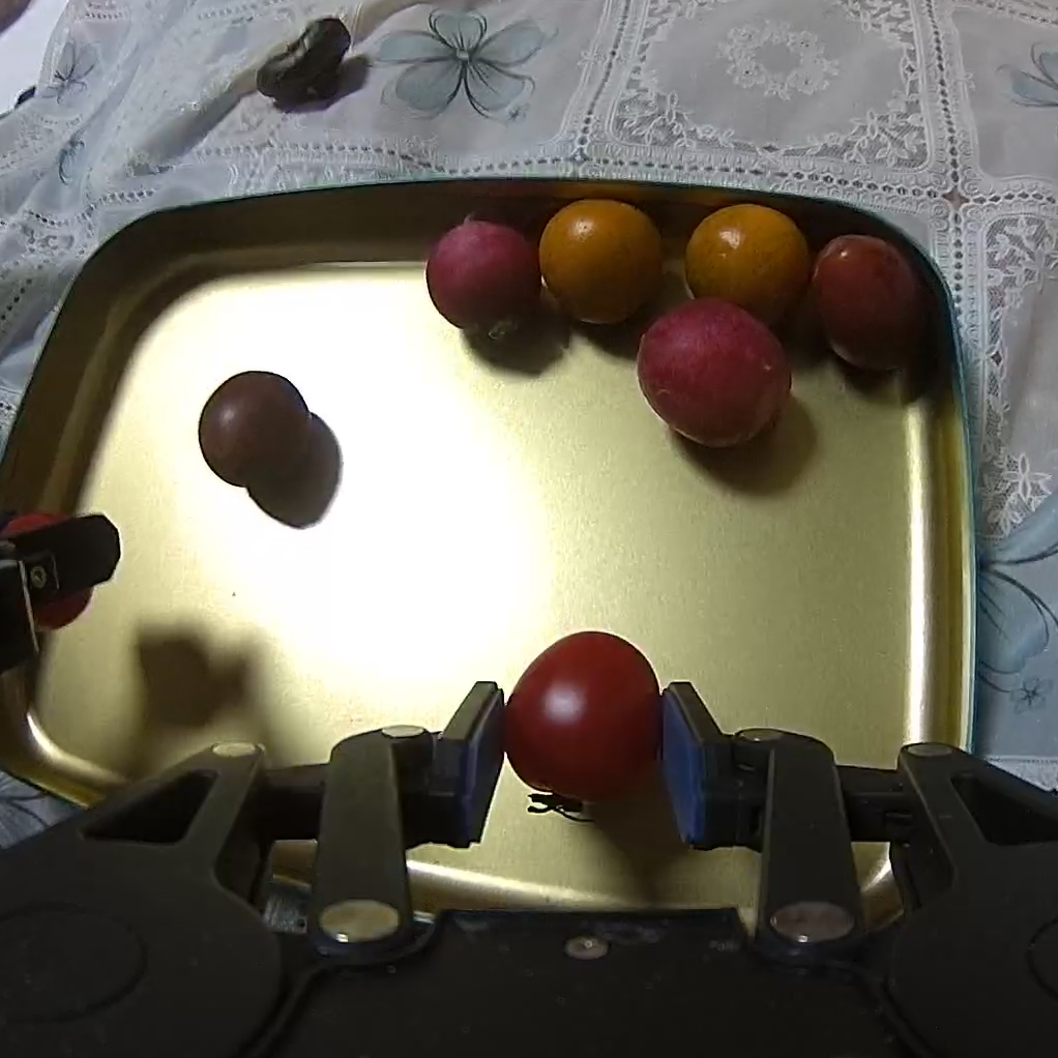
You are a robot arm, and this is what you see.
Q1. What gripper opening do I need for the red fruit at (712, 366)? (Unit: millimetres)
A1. About 42 millimetres, judging by the image.

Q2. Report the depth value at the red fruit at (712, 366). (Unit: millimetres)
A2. It's roughly 199 millimetres from the lens.

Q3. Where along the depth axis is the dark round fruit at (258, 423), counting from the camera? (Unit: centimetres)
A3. It's 22.0 centimetres away.

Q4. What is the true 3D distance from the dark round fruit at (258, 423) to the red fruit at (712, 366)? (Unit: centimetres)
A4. Somewhere around 13.6 centimetres.

